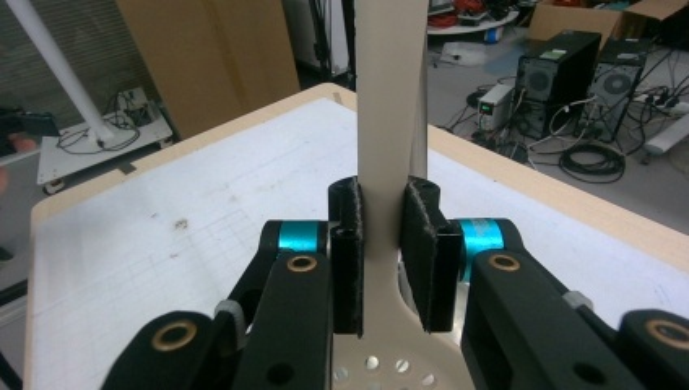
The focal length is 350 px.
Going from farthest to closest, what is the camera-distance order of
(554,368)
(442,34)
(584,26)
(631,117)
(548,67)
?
(442,34) → (584,26) → (631,117) → (548,67) → (554,368)

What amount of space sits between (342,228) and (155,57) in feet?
6.58

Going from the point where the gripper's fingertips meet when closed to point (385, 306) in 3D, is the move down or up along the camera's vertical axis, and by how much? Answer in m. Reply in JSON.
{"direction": "down", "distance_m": 0.031}

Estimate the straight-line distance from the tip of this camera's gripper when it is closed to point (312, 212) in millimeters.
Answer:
328

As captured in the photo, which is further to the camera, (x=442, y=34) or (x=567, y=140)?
(x=442, y=34)

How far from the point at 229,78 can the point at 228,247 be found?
1775 millimetres

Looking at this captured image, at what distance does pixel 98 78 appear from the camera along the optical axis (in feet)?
7.12

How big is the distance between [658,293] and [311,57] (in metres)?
2.28

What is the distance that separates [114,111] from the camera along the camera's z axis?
7.481ft

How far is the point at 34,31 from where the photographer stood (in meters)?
1.69

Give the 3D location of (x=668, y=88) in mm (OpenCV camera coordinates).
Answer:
(1475, -481, 1598)

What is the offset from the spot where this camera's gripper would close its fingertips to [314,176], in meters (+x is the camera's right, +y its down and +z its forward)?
(-0.051, -0.032, 0.383)

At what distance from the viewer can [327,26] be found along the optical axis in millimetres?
1441

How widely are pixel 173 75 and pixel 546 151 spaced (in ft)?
5.98

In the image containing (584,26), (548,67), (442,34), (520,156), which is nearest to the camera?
(548,67)

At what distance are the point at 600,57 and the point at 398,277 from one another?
1685 millimetres

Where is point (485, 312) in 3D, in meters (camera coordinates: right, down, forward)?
(0.025, 0.021, 0.062)

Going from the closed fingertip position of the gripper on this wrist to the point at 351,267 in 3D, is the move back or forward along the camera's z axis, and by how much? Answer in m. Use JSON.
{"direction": "back", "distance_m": 0.035}

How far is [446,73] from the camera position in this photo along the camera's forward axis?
2.29 metres

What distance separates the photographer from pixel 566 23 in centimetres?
202.9

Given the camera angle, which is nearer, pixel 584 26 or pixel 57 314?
pixel 57 314

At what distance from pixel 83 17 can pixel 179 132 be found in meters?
0.88

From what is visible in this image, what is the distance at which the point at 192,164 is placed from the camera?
567 millimetres

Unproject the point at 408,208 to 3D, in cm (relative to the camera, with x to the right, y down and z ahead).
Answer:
(1.8, 0.4, 9.7)

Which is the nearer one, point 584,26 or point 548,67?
point 548,67

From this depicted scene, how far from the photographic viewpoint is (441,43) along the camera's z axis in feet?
8.65

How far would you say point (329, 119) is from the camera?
623mm
